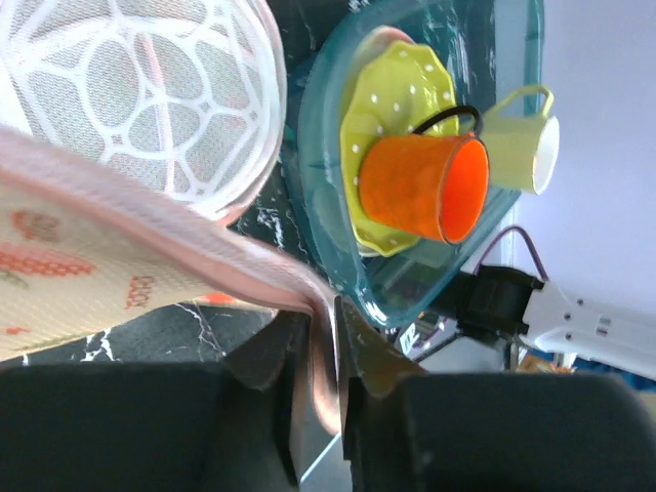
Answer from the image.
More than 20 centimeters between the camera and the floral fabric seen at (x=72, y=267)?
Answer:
no
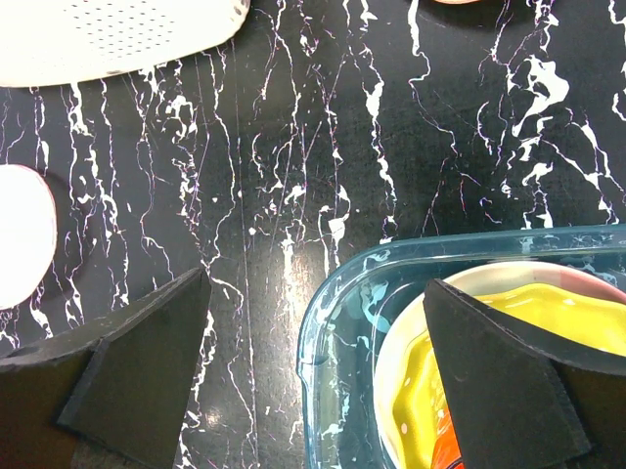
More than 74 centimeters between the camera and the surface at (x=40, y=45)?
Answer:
no
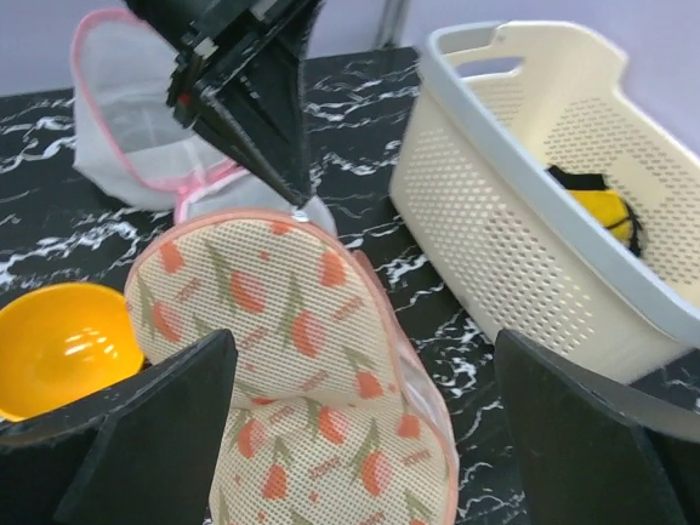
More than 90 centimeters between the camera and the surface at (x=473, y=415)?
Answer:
no
